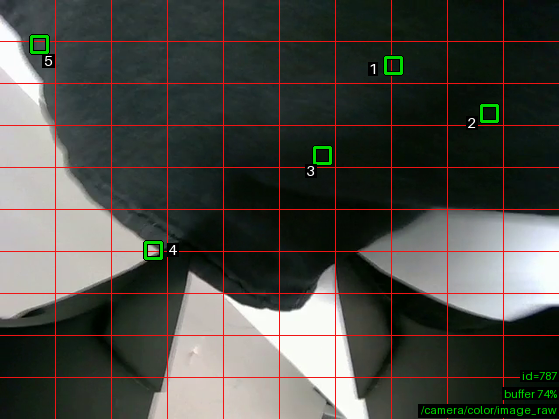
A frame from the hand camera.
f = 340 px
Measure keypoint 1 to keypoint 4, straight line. 22.0 cm
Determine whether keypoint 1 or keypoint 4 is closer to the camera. Keypoint 1
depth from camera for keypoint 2 8.2 cm
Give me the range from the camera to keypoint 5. 11.7 cm
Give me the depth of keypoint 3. 10.3 cm
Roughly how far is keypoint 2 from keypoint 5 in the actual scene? 14.2 cm
